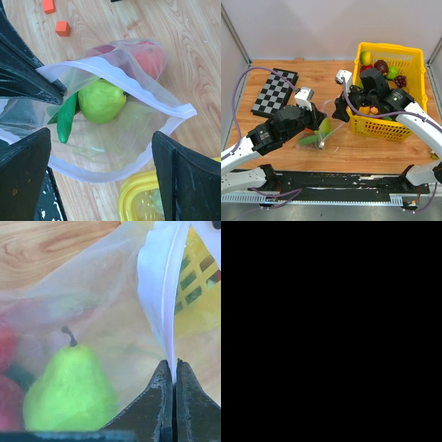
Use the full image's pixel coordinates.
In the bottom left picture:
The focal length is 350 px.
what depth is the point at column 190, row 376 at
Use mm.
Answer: 123 mm
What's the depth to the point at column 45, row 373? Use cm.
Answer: 26.2 cm
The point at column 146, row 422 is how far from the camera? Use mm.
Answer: 84 mm
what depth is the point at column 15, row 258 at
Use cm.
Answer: 43.3 cm
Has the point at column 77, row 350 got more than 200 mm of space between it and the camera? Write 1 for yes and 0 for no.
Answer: 1
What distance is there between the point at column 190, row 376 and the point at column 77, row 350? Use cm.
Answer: 14.5 cm
